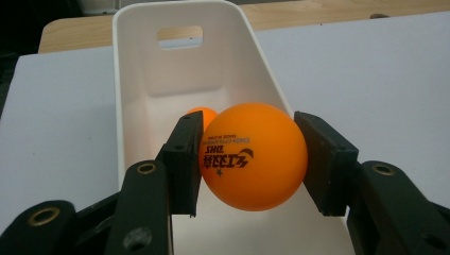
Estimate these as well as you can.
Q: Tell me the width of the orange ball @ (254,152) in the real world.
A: 4.1 cm.
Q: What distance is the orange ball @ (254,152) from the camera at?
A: 8.0 cm.
